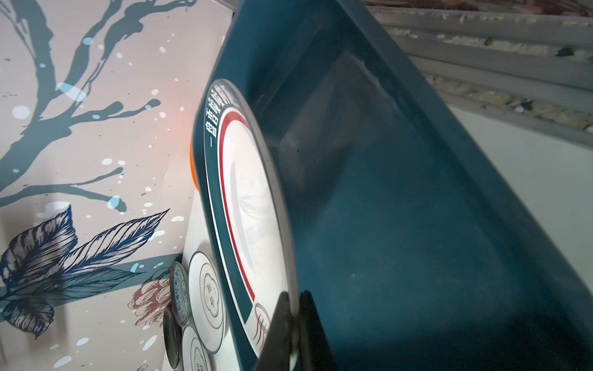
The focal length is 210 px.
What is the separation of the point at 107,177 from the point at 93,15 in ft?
0.809

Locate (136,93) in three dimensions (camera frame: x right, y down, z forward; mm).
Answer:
(-275, -144, 358)

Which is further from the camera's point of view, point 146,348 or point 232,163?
point 146,348

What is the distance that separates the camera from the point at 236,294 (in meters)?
0.198

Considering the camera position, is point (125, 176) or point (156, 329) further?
point (156, 329)

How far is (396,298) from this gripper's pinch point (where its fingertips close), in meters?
0.113

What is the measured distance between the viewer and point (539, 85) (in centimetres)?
12.8

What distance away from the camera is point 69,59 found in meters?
0.295

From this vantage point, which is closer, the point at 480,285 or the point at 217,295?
the point at 480,285

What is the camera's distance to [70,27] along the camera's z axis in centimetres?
28.1

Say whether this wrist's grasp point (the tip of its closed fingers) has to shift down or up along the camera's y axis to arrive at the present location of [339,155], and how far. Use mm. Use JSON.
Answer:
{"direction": "up", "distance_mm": 75}

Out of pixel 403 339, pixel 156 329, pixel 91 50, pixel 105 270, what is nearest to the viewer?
pixel 403 339

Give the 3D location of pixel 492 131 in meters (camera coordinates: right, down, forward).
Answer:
(0.119, -0.029, 0.125)

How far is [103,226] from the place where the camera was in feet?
1.429

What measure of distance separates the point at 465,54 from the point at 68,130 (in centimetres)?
53.1

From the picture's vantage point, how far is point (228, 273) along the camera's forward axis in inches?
8.22

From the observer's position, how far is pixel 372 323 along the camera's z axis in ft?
0.592

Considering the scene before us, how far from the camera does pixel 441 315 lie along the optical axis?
143 mm

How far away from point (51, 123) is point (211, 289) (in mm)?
371

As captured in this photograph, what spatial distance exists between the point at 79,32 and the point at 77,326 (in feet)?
2.014

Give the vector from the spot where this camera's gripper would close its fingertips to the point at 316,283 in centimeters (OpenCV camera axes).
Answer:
(2.4, 5.1, 13.0)

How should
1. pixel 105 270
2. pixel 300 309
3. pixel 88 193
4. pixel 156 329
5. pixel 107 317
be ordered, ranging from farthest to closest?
pixel 156 329 > pixel 107 317 > pixel 105 270 > pixel 88 193 > pixel 300 309

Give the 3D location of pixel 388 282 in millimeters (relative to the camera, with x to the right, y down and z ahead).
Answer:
(76, 76, 169)

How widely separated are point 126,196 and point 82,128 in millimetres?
143

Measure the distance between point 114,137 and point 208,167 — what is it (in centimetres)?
29.6

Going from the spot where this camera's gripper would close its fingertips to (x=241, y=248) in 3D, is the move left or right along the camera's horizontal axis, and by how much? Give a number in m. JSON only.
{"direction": "left", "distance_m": 0.048}

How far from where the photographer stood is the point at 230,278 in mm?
205
